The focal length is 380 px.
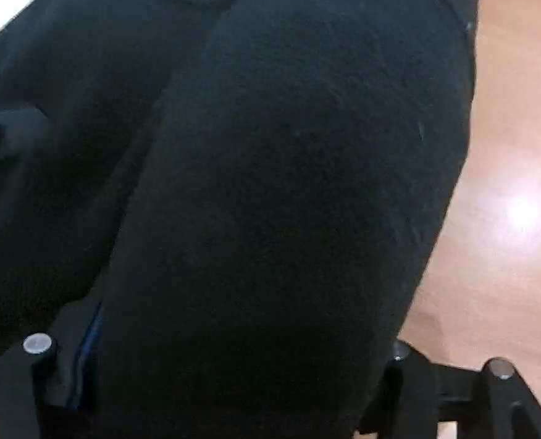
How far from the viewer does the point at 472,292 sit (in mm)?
167

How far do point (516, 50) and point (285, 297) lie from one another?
0.784ft

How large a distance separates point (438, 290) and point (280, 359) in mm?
133

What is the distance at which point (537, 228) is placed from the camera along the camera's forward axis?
0.164 m

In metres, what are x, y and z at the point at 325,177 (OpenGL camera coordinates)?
(0.011, 0.008, -0.076)

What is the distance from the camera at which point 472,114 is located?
194mm

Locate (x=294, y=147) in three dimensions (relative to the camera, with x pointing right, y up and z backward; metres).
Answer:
(0.005, 0.014, -0.076)

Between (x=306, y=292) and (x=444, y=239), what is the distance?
0.137 meters

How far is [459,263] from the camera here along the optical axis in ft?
0.571

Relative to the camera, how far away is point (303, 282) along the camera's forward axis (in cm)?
7.2

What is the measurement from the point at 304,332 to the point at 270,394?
0.044 ft

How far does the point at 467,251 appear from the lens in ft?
0.572

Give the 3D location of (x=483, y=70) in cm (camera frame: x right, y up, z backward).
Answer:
(13.8, 8.7, -19.9)

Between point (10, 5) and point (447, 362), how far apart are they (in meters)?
0.549

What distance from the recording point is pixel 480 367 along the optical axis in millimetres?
154

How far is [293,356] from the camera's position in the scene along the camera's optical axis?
0.068 metres

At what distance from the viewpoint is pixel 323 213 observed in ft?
0.246
